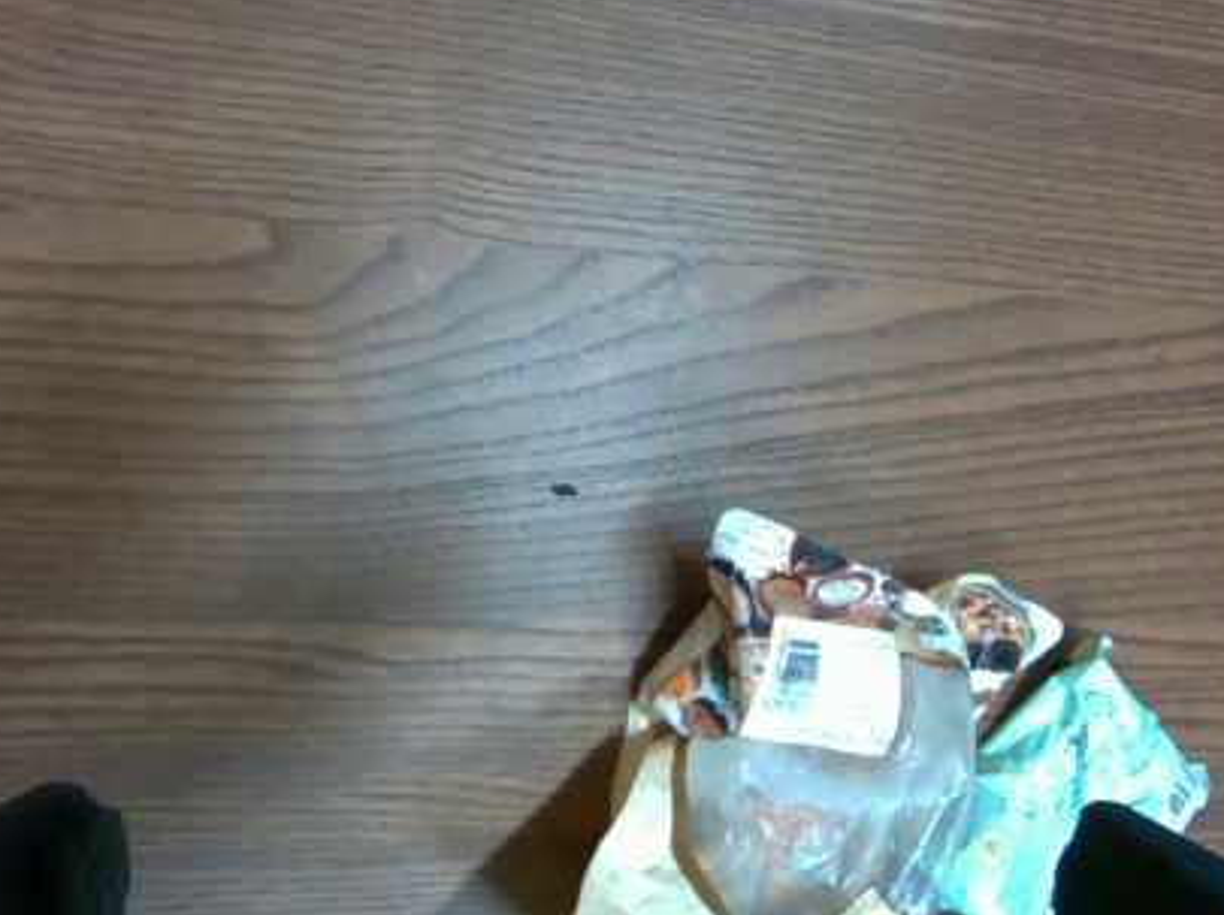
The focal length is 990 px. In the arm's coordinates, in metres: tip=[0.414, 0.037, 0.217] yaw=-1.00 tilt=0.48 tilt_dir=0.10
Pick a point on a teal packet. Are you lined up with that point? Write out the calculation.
Teal packet: pixel (1080, 750)
Spot straight below the gripper: (420, 578)
Offset right in the picture ≈ 0.232 m
Offset up in the picture ≈ -0.063 m
Picture right, in the arm's axes = (cos(yaw), sin(yaw)) = (cos(-1.00), sin(-1.00)) = (0.540, -0.841)
Picture up, in the arm's axes = (-sin(yaw), cos(yaw)) = (0.841, 0.540)
Move = offset right · picture right + offset up · picture up = 0.232 · (0.540, -0.841) + (-0.063) · (0.841, 0.540) = (0.072, -0.229) m
Goal = tip + move = (0.414, 0.037) + (0.072, -0.229) = (0.486, -0.192) m
Distance to move = √(0.072² + (-0.229)²) = 0.240 m
Lined up (within 0.02 m)? 0.240 ≥ 0.02, so no
